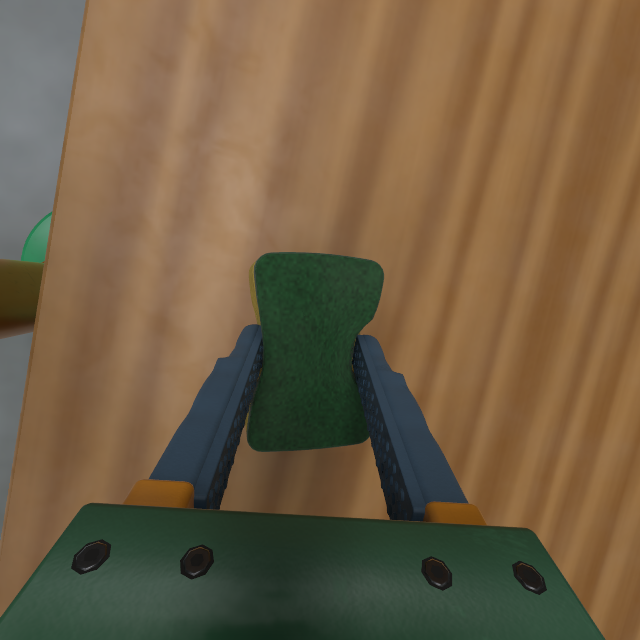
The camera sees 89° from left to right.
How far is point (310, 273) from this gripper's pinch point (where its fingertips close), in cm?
3.9

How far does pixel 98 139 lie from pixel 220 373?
180 millimetres

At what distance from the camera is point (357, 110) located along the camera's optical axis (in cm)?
22.4

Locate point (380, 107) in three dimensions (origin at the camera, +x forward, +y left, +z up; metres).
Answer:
(0.227, -0.043, 0.150)

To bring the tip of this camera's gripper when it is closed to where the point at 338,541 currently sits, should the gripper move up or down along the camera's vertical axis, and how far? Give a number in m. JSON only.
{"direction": "down", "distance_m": 0.024}

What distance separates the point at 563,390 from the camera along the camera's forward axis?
0.288m

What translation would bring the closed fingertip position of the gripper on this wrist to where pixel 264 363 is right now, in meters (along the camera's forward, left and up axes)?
(-0.021, 0.020, -0.007)

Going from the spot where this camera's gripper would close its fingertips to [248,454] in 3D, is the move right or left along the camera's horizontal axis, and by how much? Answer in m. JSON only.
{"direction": "left", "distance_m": 0.047}

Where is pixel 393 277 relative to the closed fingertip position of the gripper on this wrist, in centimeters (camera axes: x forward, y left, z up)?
(7.5, -6.0, 4.5)

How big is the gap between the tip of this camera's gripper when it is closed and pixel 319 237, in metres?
0.094

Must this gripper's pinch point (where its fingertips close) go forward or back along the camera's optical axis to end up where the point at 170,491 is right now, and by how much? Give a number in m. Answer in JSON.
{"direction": "back", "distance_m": 0.101}

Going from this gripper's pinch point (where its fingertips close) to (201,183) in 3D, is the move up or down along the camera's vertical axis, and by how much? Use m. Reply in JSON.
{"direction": "up", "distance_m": 0.101}

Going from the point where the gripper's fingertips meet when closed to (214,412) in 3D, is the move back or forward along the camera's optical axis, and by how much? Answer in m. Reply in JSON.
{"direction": "back", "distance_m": 0.072}

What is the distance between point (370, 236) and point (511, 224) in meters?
0.120

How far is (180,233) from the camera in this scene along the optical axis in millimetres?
210

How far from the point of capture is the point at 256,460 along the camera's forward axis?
0.776 ft

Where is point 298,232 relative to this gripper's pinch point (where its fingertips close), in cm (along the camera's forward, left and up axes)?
(5.7, 1.0, 7.4)

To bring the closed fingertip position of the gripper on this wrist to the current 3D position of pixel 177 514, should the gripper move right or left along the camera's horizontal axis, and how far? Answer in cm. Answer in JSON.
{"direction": "left", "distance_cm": 1.9}

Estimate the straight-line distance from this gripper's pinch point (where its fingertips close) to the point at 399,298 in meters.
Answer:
0.106

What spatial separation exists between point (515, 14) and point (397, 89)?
4.42 inches
